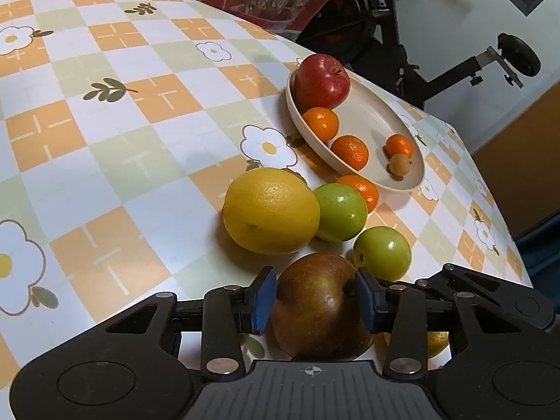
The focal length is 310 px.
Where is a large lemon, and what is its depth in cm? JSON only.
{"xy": [270, 213], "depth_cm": 17.3}
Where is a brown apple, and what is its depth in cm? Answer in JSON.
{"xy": [316, 322], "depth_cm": 12.9}
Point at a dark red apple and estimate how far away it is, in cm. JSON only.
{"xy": [321, 76], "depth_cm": 29.4}
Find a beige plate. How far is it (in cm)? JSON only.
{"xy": [367, 118], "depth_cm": 40.2}
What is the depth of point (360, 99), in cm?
41.5
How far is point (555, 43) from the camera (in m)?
0.953
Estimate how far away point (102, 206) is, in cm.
16.0
